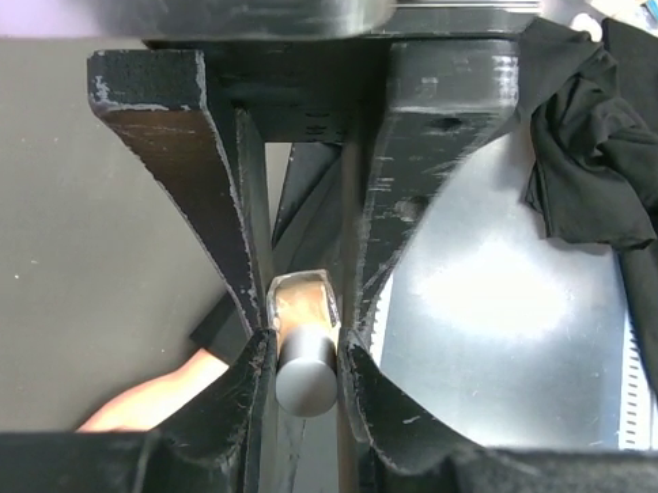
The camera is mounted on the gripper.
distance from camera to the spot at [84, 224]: 41.7 centimeters
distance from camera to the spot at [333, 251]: 43.8 centimeters
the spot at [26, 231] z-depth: 39.7 centimeters
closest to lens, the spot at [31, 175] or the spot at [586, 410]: the spot at [31, 175]
